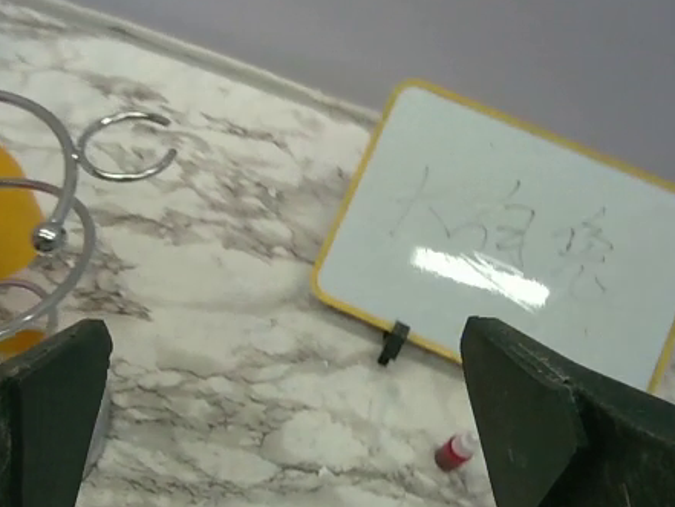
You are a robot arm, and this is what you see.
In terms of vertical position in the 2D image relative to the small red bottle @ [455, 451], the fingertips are further up.
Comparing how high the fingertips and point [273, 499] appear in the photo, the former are higher.
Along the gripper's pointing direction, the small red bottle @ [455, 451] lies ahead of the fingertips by 0.09 m.
